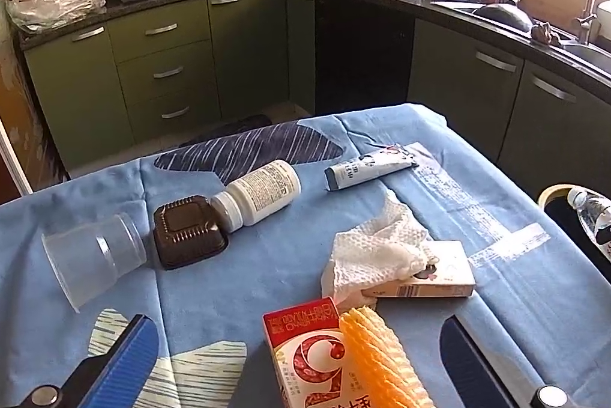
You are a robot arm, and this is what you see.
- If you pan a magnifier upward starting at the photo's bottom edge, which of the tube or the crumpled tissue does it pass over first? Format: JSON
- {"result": "the crumpled tissue"}
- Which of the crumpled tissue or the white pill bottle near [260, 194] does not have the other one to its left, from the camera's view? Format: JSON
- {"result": "the white pill bottle"}
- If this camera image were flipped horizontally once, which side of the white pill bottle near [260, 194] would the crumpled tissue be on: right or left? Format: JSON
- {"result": "left"}
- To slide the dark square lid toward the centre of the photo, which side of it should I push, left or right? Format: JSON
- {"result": "left"}
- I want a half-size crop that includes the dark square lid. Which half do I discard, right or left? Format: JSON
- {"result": "right"}
